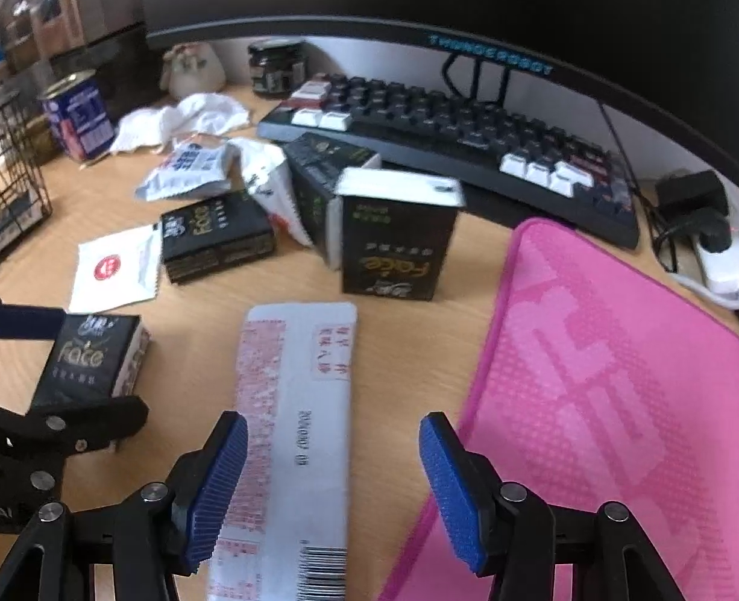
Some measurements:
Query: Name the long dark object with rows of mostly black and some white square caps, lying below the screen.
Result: A computer keyboard
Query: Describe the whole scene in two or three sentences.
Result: A wooden desk is cluttered with small black boxes marked "Face", wrappers, crumpled tissue and a long pale packet with red printing. A keyboard sits beneath a large monitor at the back, and a bright pink mat covers the right side. Gripper fingers with blue pads reach in from the bottom edge.
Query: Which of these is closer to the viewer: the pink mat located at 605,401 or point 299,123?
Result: pink mat located at 605,401
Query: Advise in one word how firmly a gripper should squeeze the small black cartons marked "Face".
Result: Gently
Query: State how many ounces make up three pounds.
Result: Three pounds is 48 ounces.
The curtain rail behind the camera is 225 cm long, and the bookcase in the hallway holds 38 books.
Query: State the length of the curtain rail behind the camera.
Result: The curtain rail is 225 cm long.
